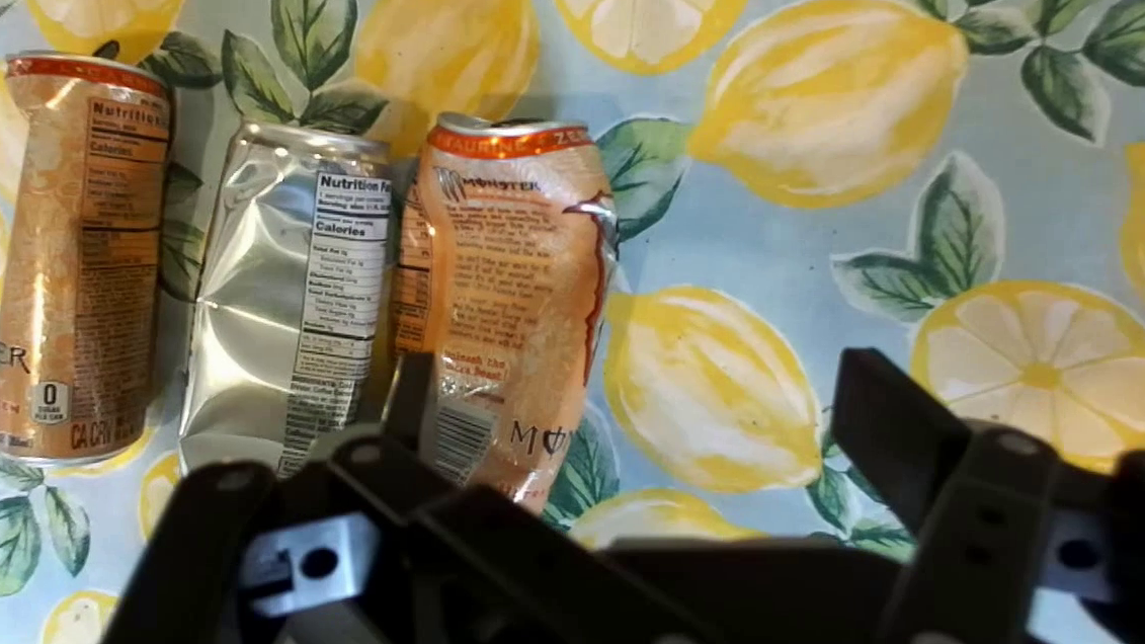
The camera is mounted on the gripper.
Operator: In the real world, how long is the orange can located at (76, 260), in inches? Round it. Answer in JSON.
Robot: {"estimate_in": 6}
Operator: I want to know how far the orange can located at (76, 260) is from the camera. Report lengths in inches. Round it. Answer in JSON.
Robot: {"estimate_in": 11}
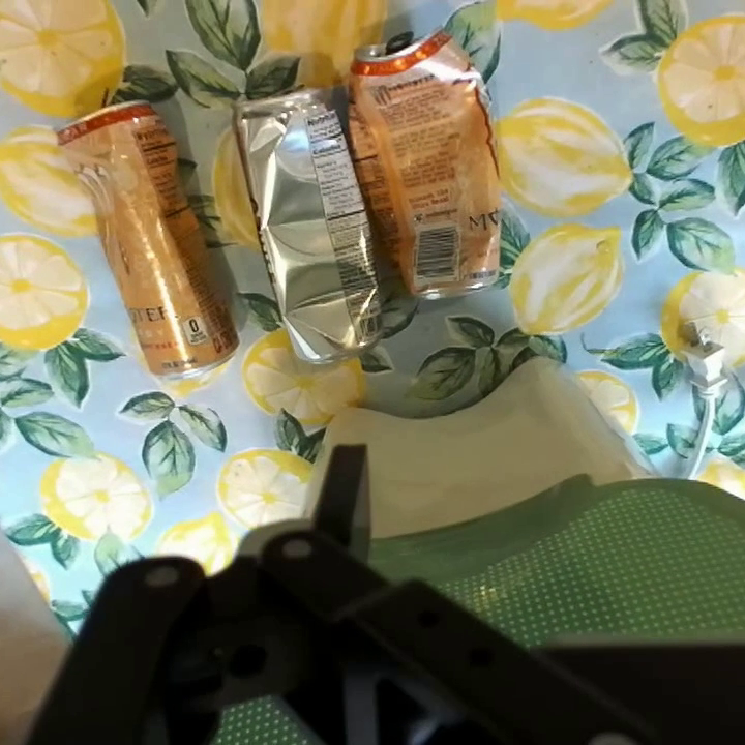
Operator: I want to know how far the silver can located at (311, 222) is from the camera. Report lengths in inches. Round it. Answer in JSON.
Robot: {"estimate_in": 17}
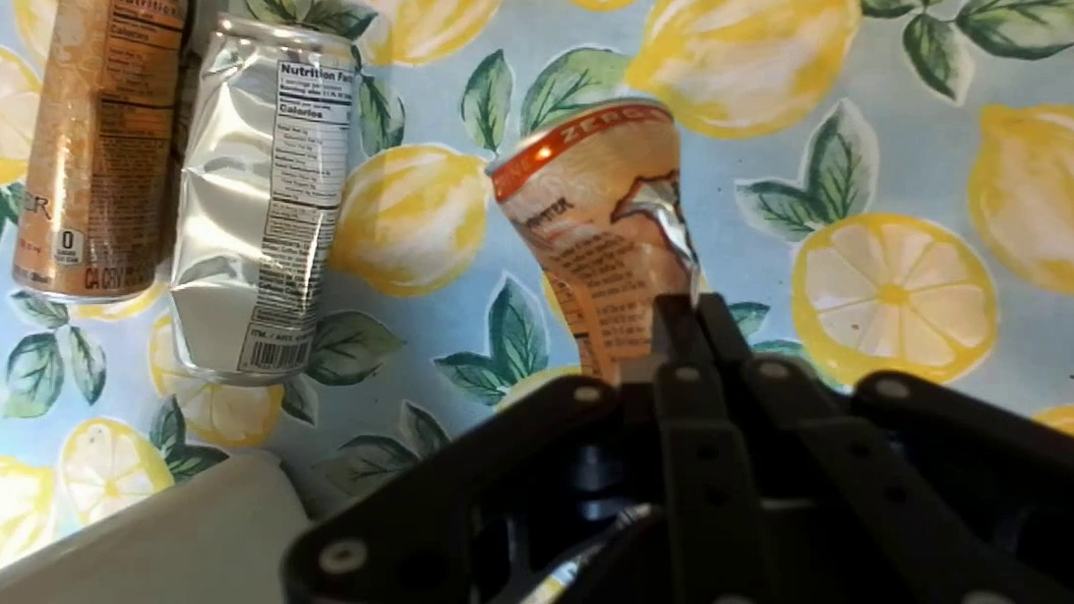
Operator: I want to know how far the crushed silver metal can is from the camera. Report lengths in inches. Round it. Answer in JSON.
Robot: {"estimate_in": 12}
